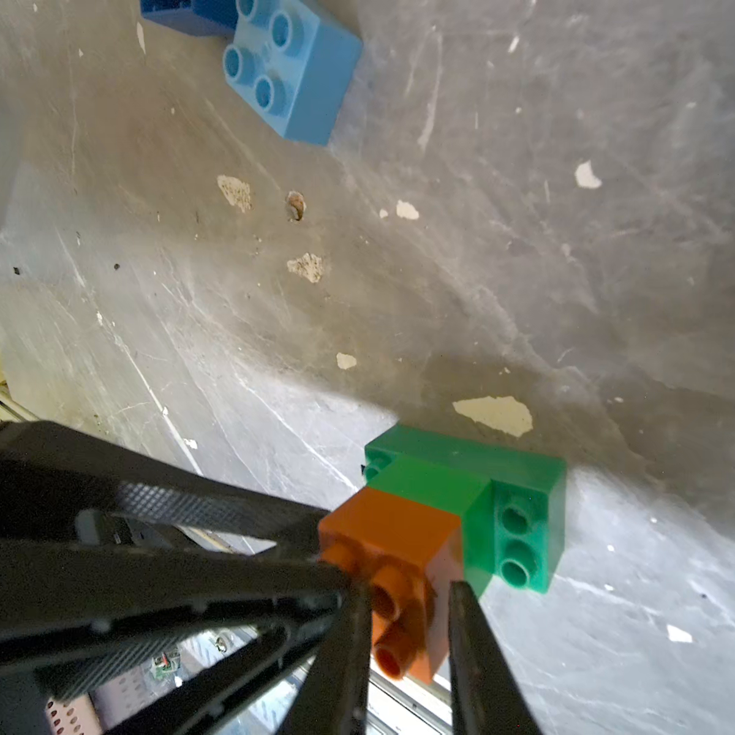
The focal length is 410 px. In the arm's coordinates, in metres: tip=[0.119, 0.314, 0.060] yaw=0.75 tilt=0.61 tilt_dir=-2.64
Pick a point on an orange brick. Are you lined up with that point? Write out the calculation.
Orange brick: pixel (392, 528)
Where the gripper would land if lowered straight down: (404, 605)
Error right in the image ≈ -0.007 m
Error up in the image ≈ 0.013 m
Image right, in the arm's axes = (cos(yaw), sin(yaw)) = (cos(0.75), sin(0.75)) = (0.732, 0.682)
Image up, in the arm's axes = (-sin(yaw), cos(yaw)) = (-0.682, 0.732)
Move = error right × image right + error up × image up = -0.007 × (0.732, 0.682) + 0.013 × (-0.682, 0.732) = (-0.014, 0.005) m
Target = tip + move = (0.119, 0.314) + (-0.014, 0.005) = (0.105, 0.319) m
Distance to move = √((-0.014)² + 0.005²) = 0.015 m
Lined up (within 0.02 m)? 0.015 < 0.02, so yes
